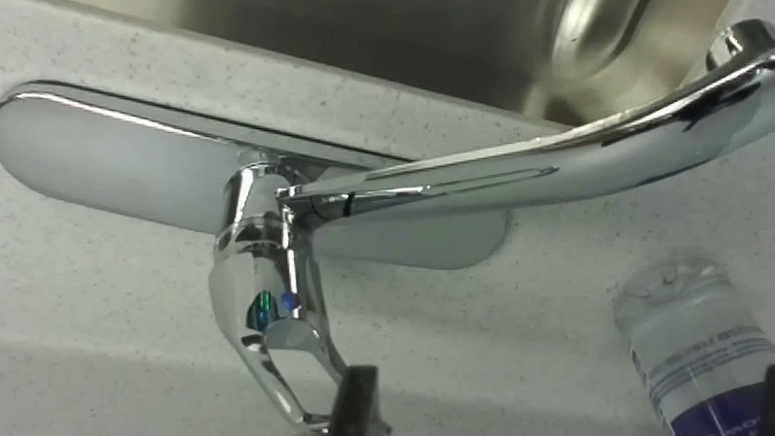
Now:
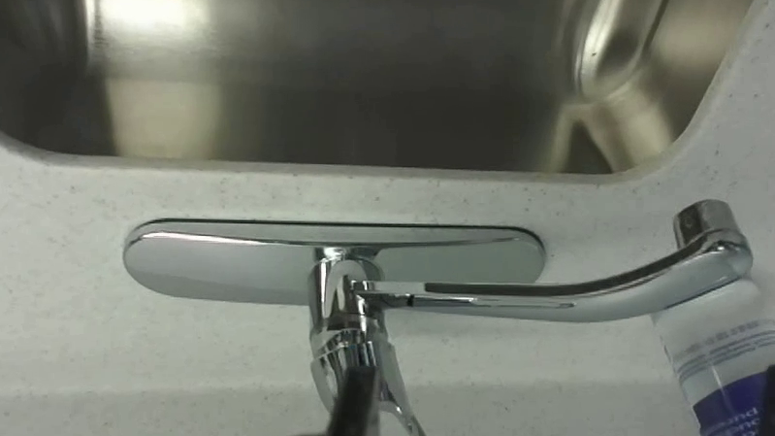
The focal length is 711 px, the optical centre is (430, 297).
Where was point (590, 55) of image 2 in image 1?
[569, 39]
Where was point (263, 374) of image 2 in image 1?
[150, 340]
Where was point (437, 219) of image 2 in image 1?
[391, 147]
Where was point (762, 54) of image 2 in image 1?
out of view
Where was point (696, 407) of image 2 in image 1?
[675, 423]
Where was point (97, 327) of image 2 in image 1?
out of view
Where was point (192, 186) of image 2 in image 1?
[94, 39]
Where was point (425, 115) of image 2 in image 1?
[386, 68]
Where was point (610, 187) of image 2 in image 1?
hidden
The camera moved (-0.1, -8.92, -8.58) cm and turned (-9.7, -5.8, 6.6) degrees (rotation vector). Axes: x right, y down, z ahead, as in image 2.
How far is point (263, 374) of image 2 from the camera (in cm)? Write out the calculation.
Match in image 1: (150, 340)
Lens distortion: small
Corrected for the turn = (150, 340) rotated by (9.7, 5.8, -6.6) degrees = (230, 247)
Parallax in y = 247 - 374 = -127 px
Pixels from centre = 247 - 297 = -50 px
Depth = (focal length × move down - pixels from centre × move ahead) / parallax = (711 × (-8.92) - (-50) × (-8.58)) / (-127) = (-6342.12 - 429) / (-127) = -6771.12 / (-127) = 53.3 cm
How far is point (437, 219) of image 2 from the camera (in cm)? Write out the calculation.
Match in image 1: (391, 147)
Lens distortion: small
Corrected for the turn = (391, 147) rotated by (9.7, 5.8, -6.6) degrees = (438, 18)
Parallax in y = 18 - 219 = -201 px
Pixels from centre = 18 - 297 = -279 px
Depth = (focal length × move down - pixels from centre × move ahead) / parallax = (711 × (-8.92) - (-279) × (-8.58)) / (-201) = (-6342.12 - 2393.82) / (-201) = -8735.94 / (-201) = 43.5 cm
